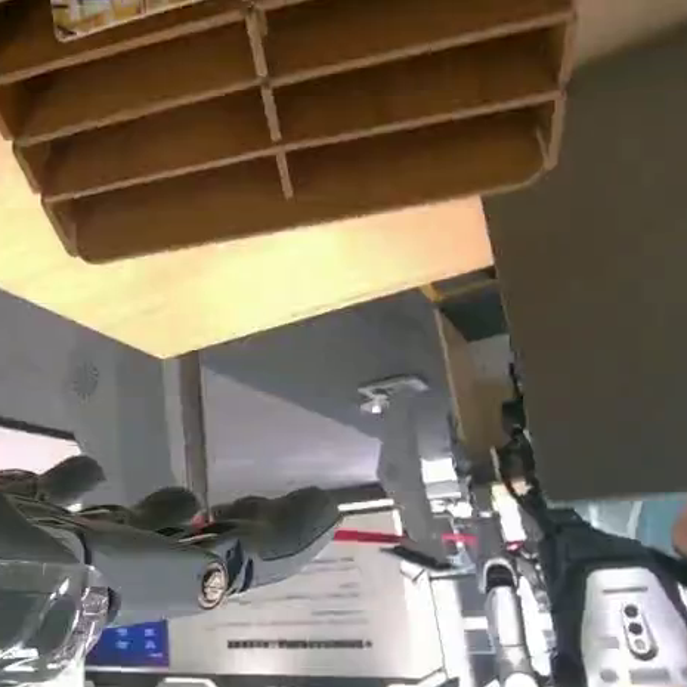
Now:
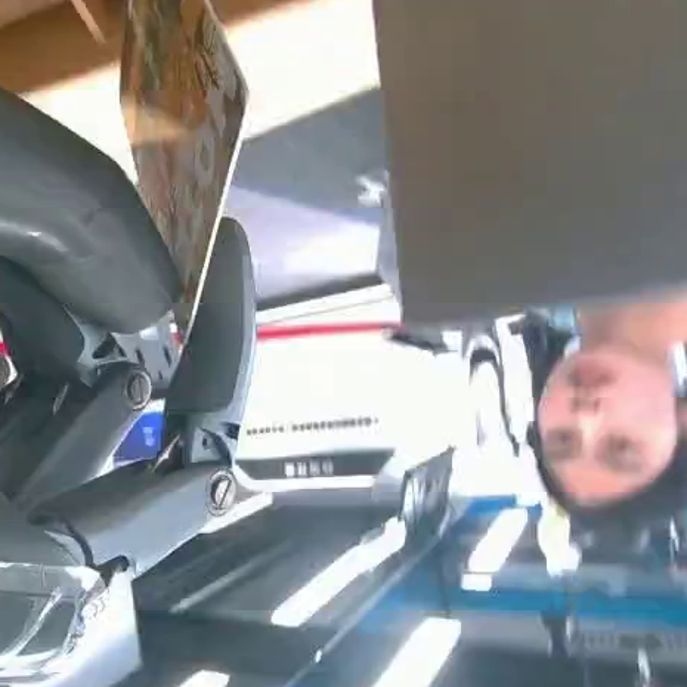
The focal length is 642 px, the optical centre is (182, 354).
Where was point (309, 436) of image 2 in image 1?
[296, 655]
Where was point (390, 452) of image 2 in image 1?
[385, 682]
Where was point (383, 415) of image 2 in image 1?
[376, 639]
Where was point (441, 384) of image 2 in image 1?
[438, 608]
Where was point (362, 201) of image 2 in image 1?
[363, 412]
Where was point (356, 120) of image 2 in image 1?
[362, 332]
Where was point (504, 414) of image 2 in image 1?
[526, 642]
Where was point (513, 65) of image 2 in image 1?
[631, 247]
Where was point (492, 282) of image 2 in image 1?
[640, 451]
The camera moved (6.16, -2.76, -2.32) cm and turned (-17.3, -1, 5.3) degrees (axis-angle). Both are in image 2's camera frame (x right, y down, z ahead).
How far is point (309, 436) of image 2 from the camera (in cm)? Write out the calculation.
Match in image 1: (296, 655)
Lens distortion: small
Corrected for the turn = (296, 655) rotated by (17.3, 1, -5.3) degrees = (314, 432)
Disparity in x = 314 - 309 = 5 px, too small to triangulate
Estimated depth ≈ 785.1 cm
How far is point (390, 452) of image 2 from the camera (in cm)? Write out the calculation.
Match in image 1: (385, 682)
Lens distortion: small
Corrected for the turn = (385, 682) rotated by (17.3, 1, -5.3) degrees = (396, 448)
Disparity in x = 396 - 390 = 6 px, too small to triangulate
Estimated depth ≈ 737.0 cm
